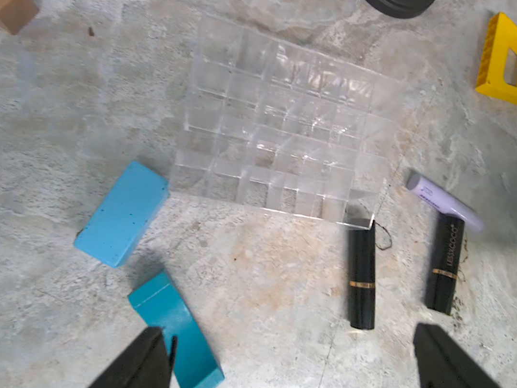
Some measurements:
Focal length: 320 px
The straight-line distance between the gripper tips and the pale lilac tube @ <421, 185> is 23 cm.
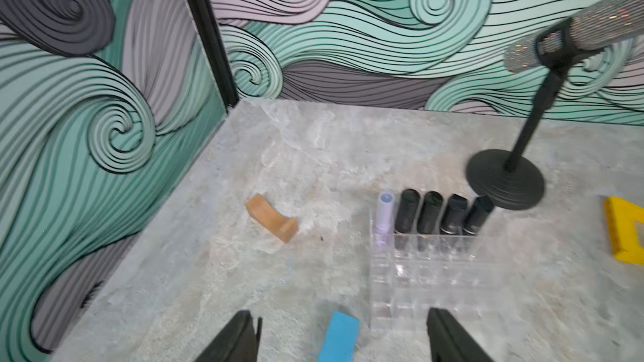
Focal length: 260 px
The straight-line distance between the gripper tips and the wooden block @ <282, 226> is 25 cm.
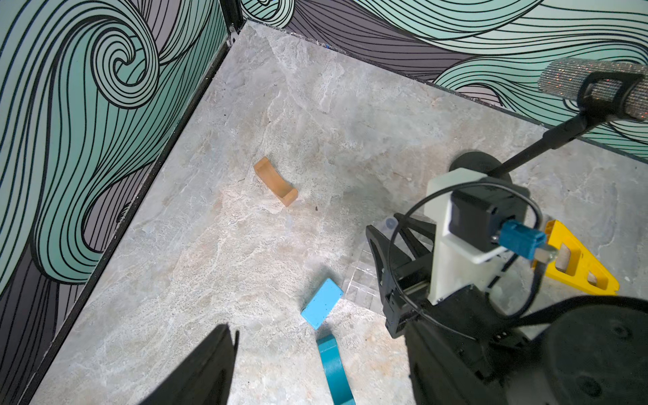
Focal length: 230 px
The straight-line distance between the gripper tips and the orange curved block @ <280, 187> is 28 cm.
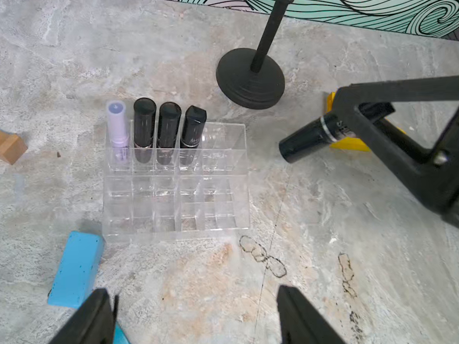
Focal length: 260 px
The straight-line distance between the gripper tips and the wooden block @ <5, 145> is 28 cm.
